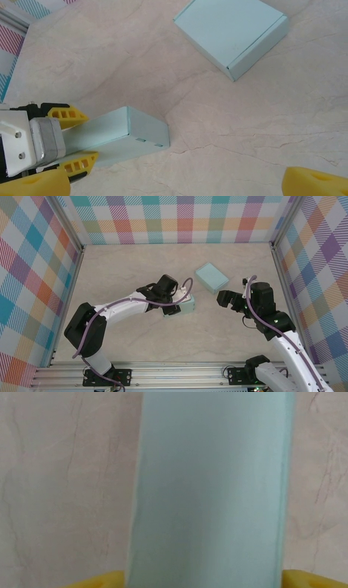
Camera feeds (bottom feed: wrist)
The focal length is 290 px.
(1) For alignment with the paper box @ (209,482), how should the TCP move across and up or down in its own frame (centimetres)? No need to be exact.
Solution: Right by 0 cm; up by 4 cm
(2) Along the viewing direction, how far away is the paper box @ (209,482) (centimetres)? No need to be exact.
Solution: 8 cm
